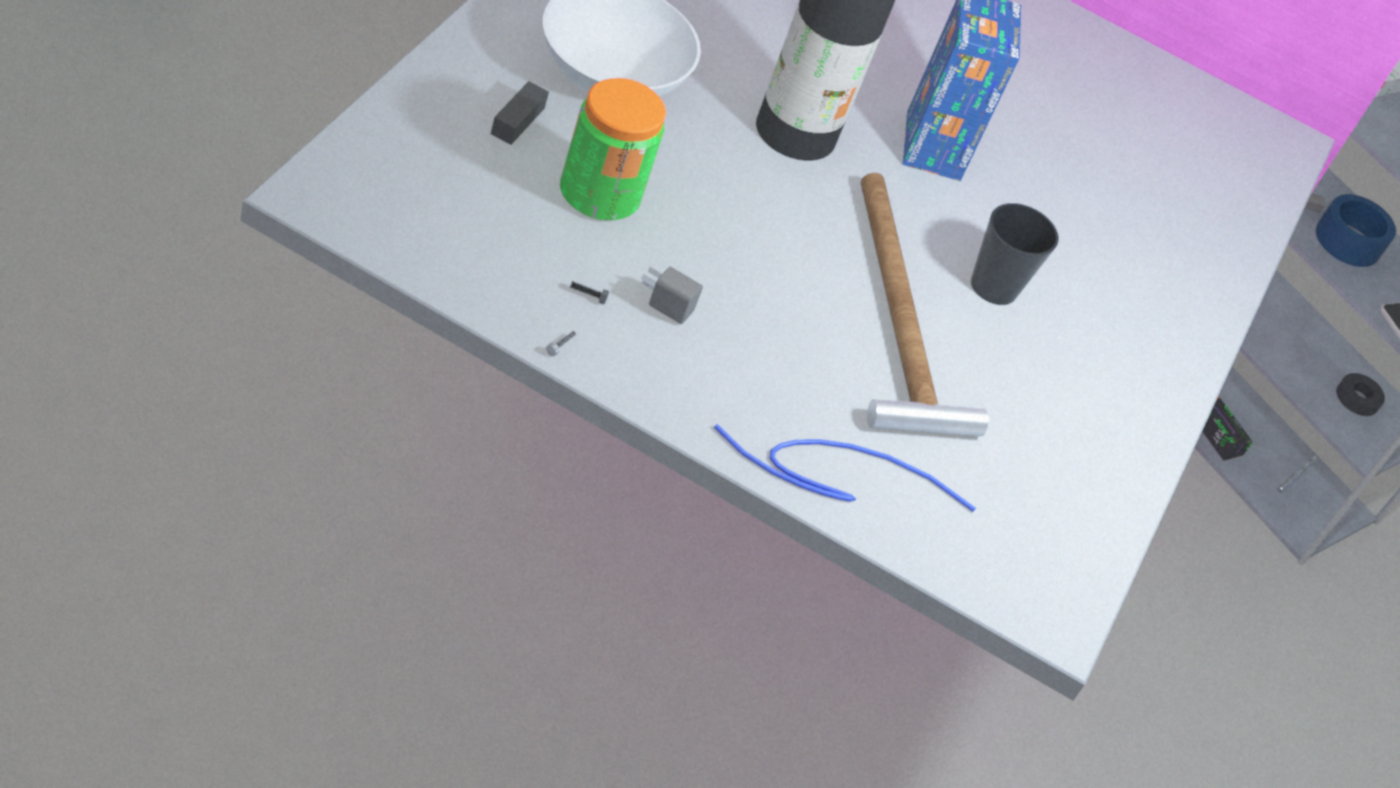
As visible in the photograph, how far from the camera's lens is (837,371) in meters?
1.936

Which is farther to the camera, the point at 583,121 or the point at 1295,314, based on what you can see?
the point at 1295,314

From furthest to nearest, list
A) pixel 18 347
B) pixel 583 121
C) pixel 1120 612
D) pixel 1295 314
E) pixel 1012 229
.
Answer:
pixel 1295 314
pixel 1120 612
pixel 18 347
pixel 1012 229
pixel 583 121

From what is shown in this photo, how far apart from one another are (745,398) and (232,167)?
4.984ft

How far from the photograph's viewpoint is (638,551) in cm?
287.2

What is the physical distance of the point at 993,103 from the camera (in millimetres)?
2083

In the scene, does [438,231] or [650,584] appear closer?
[438,231]

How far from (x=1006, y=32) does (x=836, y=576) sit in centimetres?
107.8

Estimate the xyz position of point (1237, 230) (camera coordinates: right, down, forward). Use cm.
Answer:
(58.2, -17.7, 223.0)

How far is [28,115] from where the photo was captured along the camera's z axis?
311.5cm

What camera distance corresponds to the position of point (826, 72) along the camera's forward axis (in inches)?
80.04

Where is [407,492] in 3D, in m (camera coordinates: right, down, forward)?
(-0.403, 0.136, 2.837)

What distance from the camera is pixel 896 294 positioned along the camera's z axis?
1992 mm

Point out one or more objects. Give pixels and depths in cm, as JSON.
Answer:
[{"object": "cup", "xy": [1012, 252], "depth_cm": 198.8}]

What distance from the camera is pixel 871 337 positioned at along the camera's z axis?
197.8cm

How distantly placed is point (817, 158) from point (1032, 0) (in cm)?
45.0

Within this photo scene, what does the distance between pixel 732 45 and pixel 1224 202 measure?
56.6 cm

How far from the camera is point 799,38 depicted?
6.652 feet
